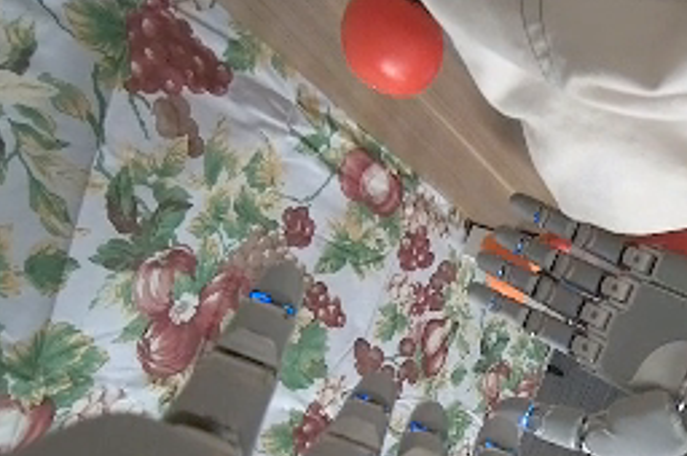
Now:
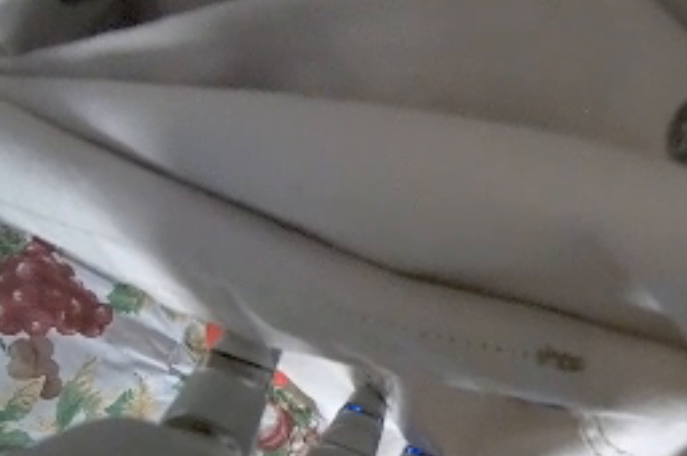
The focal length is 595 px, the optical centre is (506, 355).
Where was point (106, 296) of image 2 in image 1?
[222, 53]
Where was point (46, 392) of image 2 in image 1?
[192, 151]
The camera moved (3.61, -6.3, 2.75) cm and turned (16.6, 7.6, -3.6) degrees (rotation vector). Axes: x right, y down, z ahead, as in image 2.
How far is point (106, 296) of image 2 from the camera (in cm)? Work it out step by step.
In image 1: (222, 53)
Lens distortion: small, but non-square pixels can throw off triangulation
Depth by eye ≈ 52.6 cm
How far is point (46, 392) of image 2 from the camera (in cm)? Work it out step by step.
In image 1: (192, 151)
Lens distortion: small, but non-square pixels can throw off triangulation
Depth by eye ≈ 49.3 cm
